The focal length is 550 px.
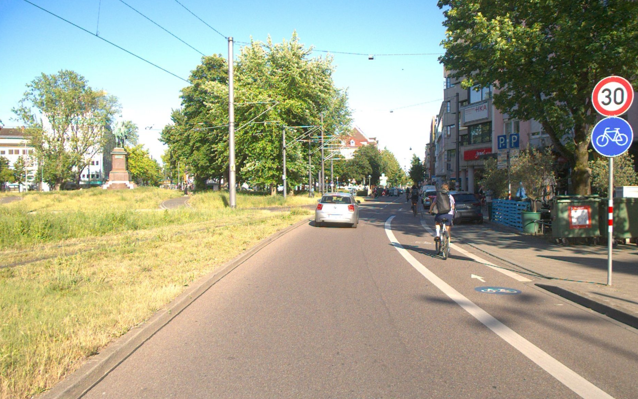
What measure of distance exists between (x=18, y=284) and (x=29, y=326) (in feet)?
10.6

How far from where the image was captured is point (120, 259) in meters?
11.4

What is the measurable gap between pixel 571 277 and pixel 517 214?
1167cm

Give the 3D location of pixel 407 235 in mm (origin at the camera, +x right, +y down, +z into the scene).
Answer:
(3181, 1234, 19766)

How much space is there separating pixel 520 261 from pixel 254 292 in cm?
693

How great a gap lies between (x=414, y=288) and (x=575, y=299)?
2.40m

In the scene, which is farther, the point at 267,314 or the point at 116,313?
the point at 267,314

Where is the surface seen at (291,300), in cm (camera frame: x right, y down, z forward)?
(-39, 136, 789)

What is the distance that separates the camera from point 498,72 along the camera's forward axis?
19873mm

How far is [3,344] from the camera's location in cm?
449

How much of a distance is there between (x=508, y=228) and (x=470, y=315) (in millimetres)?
15212

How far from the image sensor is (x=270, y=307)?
739 centimetres

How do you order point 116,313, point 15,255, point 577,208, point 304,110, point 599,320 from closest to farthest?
1. point 116,313
2. point 599,320
3. point 15,255
4. point 577,208
5. point 304,110

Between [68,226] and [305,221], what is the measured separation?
10.8 m

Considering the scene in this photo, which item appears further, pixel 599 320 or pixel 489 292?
pixel 489 292

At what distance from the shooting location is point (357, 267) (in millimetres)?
11533

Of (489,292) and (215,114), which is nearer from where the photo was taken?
(489,292)

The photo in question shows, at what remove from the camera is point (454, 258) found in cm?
1327

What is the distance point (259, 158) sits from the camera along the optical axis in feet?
184

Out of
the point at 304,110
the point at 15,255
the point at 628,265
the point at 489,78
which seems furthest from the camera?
the point at 304,110

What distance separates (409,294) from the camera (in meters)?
8.45

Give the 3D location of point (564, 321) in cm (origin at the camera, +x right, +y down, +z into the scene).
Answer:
(304, 144, 684)

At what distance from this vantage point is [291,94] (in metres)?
54.4
